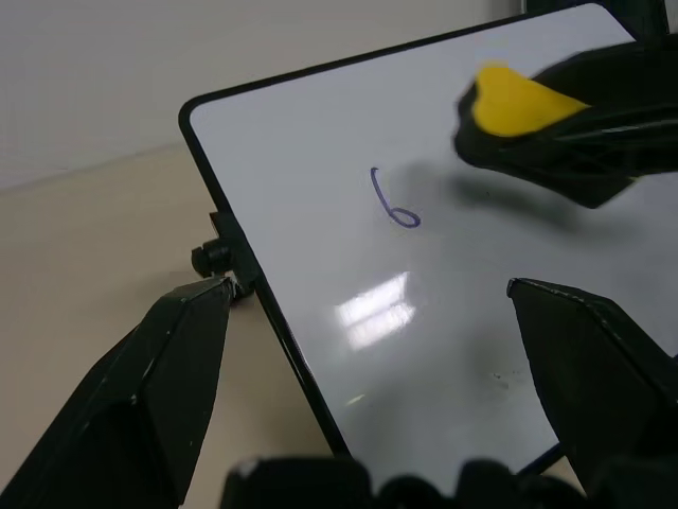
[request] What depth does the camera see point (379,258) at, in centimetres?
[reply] 16.8 centimetres
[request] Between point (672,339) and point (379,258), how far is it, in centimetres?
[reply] 12.3 centimetres
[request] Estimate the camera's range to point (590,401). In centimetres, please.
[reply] 7.3 centimetres
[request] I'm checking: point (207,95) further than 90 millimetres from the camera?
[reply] Yes
